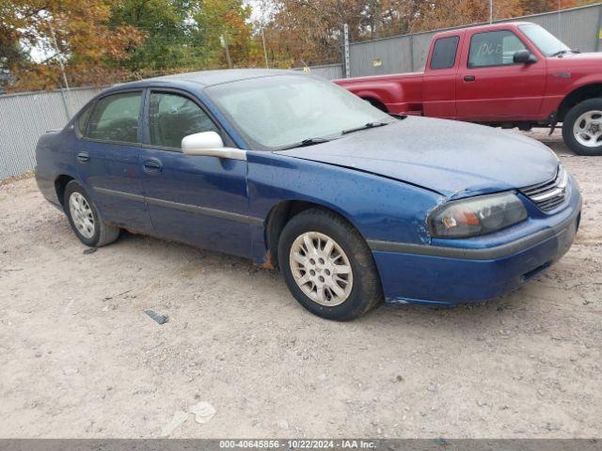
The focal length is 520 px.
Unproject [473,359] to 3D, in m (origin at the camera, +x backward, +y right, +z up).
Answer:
(-2.84, 0.93, -0.73)

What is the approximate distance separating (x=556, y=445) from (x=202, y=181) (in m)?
2.68

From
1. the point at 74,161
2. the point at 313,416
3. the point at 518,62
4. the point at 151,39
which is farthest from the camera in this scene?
the point at 151,39

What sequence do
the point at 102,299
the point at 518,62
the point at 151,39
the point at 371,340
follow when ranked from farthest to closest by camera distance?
the point at 151,39 > the point at 518,62 > the point at 102,299 > the point at 371,340

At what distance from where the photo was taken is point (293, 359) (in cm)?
305

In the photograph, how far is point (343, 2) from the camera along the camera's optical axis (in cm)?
2453

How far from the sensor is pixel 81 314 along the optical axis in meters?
3.96

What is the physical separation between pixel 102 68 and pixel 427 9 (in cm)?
1578

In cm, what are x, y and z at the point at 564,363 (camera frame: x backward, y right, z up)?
(-270, 136, -71)

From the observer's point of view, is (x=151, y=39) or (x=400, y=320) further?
(x=151, y=39)

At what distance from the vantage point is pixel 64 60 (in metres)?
13.1

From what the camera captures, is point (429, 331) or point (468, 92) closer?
point (429, 331)

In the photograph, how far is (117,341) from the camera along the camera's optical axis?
349 centimetres

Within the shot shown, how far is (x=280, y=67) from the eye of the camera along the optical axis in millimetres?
21859

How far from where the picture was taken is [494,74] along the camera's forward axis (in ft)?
24.2

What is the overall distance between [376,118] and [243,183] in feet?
4.59

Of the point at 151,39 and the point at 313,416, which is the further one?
the point at 151,39

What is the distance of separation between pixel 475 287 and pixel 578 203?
1101mm

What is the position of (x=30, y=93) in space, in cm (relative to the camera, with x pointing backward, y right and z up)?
(-1110, -572, 280)

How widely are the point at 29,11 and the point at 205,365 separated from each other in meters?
12.0

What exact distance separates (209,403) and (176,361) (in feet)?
1.70

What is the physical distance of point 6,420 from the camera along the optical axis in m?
2.81

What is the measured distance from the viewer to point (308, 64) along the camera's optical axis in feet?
76.4
